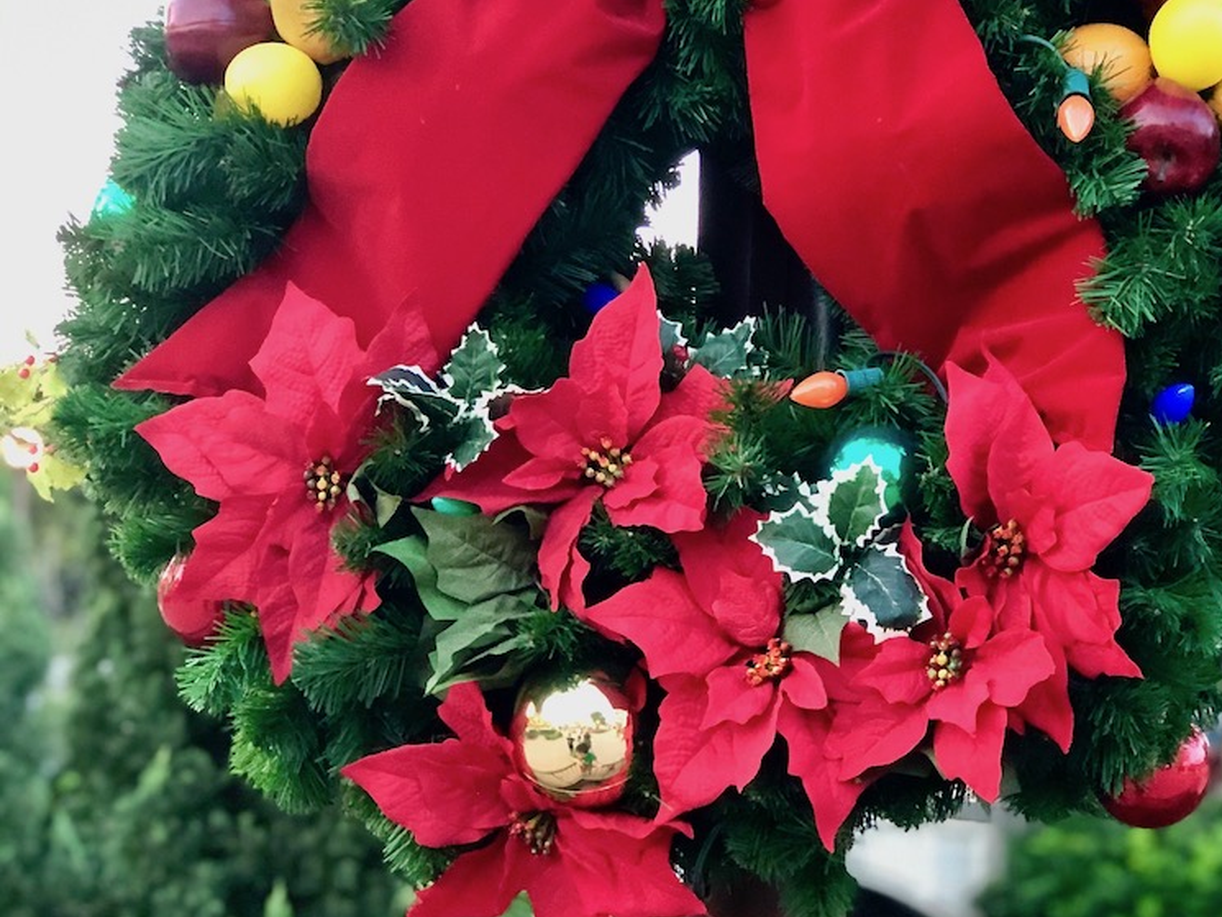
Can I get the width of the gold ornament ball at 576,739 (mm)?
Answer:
Approximately 77 millimeters.
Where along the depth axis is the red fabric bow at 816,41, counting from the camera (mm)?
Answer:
Close to 1743 millimeters.
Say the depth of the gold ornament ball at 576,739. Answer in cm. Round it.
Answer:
The depth is 162 centimeters.
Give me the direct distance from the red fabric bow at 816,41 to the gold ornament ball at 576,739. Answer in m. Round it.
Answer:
It's about 0.45 meters.
